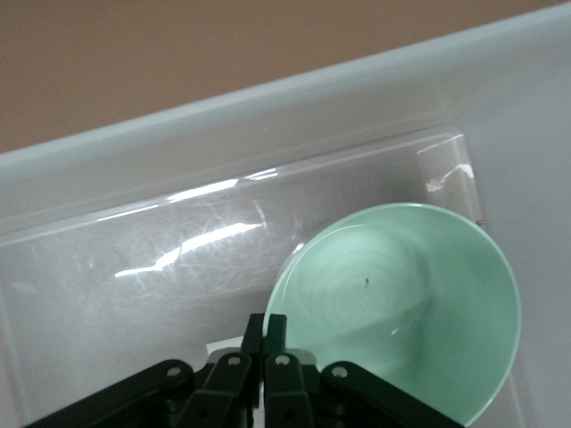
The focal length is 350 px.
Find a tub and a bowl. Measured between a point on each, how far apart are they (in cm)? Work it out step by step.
Tub: pixel (177, 151), depth ≈ 13.9 cm
Bowl: pixel (402, 303), depth ≈ 19.1 cm
Offset in the image plane ≈ 13.1 cm
Depth offset = 19.1 − 13.9 = 5.2 cm
Total distance = √(offset in the image plane² + depth offset²) = √(13.1² + 5.2²) = 14.1 cm
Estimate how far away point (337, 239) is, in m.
0.18
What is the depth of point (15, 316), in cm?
20.8
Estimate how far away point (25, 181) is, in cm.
12.7
